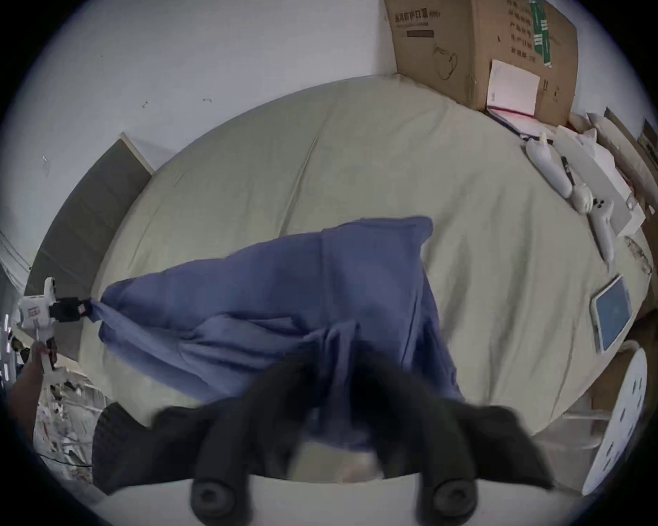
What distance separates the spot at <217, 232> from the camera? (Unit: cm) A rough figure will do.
~28 cm
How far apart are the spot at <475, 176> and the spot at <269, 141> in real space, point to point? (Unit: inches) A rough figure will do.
~17 in
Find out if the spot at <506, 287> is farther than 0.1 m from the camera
yes
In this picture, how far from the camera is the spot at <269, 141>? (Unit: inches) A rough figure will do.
~16 in
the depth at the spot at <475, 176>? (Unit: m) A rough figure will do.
~0.22 m
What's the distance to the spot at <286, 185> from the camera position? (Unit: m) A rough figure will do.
~0.29 m
